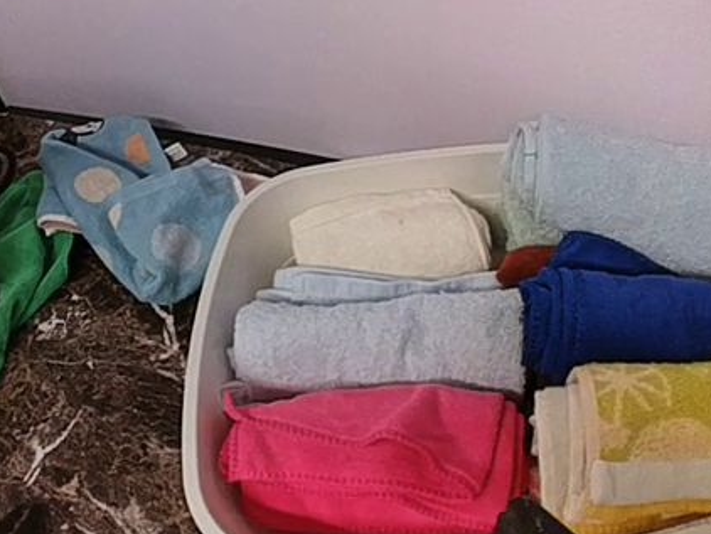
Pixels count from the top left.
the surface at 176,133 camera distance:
60.5 centimetres
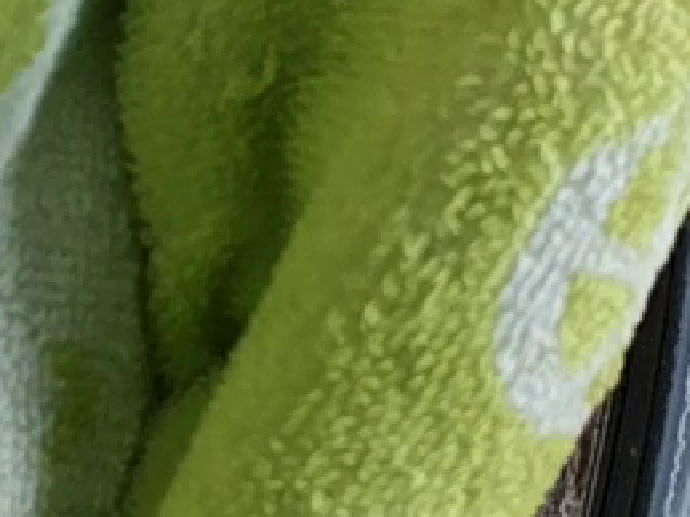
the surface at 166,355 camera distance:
8.2 centimetres
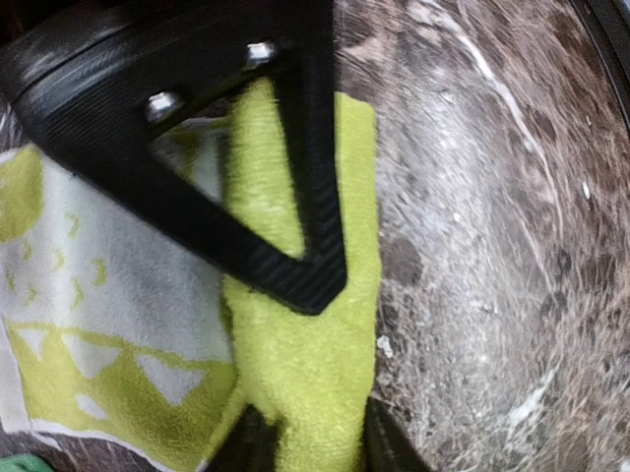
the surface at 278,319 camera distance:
8.1 centimetres
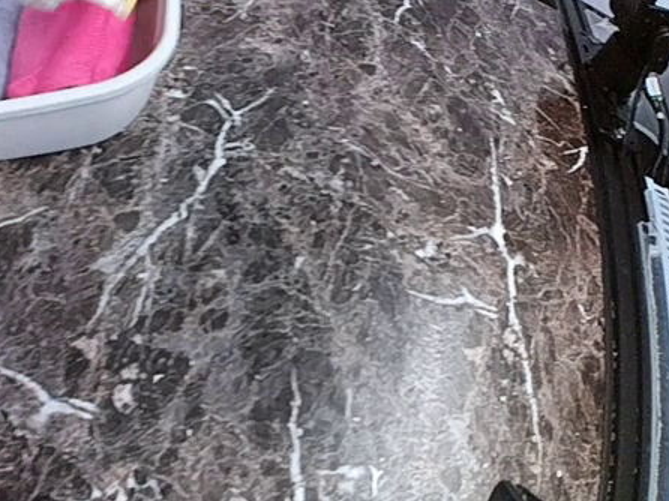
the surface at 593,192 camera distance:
45.2 centimetres
